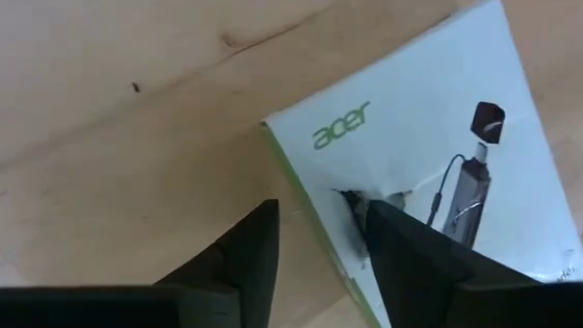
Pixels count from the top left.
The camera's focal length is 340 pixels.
Estimate the distance between the camera and the spot at pixel x=413, y=184.
0.11 meters.
Which is more close to camera, the spot at pixel x=197, y=55 or the spot at pixel x=563, y=152?
The spot at pixel x=197, y=55.
What depth does the camera see the spot at pixel x=198, y=125 at?
0.10 meters.
Would you say the spot at pixel x=54, y=242 lies more than 0.06 meters from where the camera is? Write 1 for yes and 0 for no.
1
what is distance of the spot at pixel x=275, y=217 to the camera
0.09 meters.
What's the camera's distance to the spot at pixel x=383, y=82?
0.10 meters.
Say how far the spot at pixel x=413, y=184 is from the spot at pixel x=197, y=55.
0.08 meters.
Between the spot at pixel x=54, y=242 and the spot at pixel x=275, y=217, what's the distance?
0.06 meters.
